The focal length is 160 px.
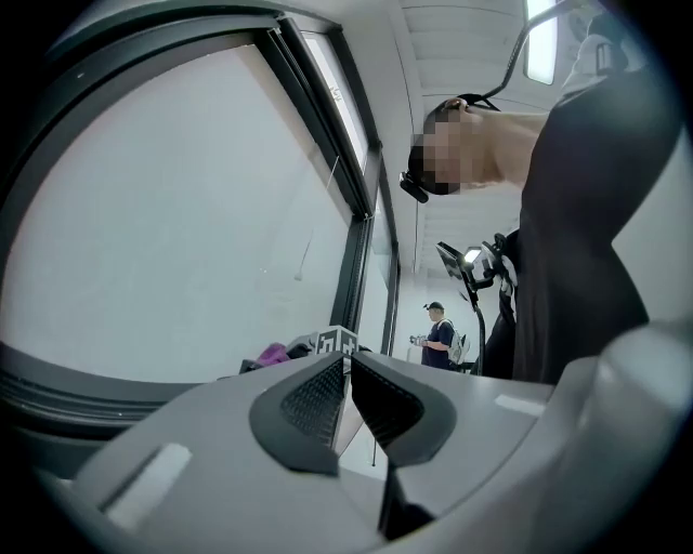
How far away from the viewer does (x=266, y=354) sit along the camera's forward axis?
35.7 cm

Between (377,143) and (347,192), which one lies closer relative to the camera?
(347,192)

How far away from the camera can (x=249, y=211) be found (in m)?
0.31

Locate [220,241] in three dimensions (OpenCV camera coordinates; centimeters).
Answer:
(-23.7, -6.4, 25.8)

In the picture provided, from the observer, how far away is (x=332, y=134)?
1.428ft

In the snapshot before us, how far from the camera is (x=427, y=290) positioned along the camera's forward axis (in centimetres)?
318.4

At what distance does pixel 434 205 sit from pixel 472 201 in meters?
0.50

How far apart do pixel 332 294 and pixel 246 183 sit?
517 mm

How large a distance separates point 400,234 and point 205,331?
8.217ft

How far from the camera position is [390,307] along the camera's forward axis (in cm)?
224.6

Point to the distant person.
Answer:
[439, 339]

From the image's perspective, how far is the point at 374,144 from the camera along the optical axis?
46.93 inches

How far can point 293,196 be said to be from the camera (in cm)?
43.3

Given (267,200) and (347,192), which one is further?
(347,192)

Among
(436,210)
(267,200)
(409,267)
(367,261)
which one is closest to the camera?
(267,200)

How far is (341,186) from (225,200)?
49.7 cm

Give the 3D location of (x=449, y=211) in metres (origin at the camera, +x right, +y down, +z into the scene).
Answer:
(1.388, -0.874, 1.916)

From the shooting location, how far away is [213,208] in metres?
0.24
